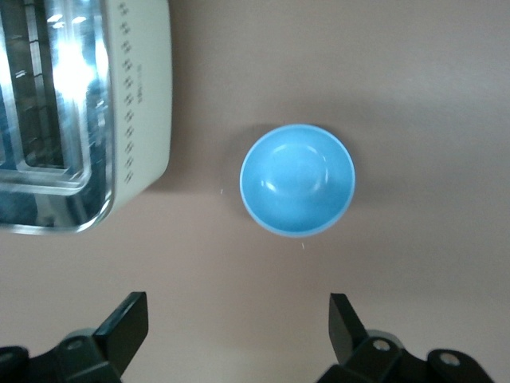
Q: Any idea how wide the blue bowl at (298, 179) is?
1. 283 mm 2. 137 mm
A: 2
